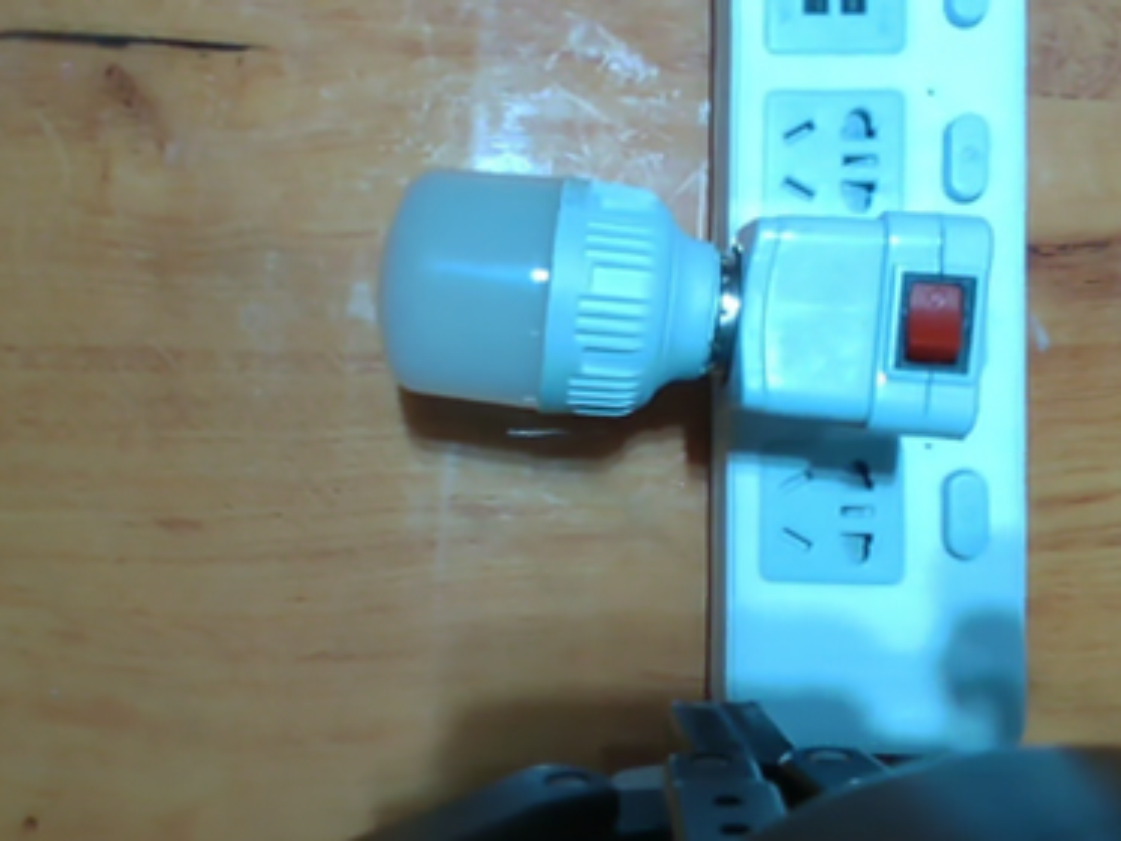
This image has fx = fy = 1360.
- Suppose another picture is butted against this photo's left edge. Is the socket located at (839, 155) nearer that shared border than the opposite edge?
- no
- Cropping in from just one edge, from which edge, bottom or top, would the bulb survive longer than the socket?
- top
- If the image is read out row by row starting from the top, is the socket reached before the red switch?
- yes
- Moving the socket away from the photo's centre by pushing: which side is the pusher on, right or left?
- left
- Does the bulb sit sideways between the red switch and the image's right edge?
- no
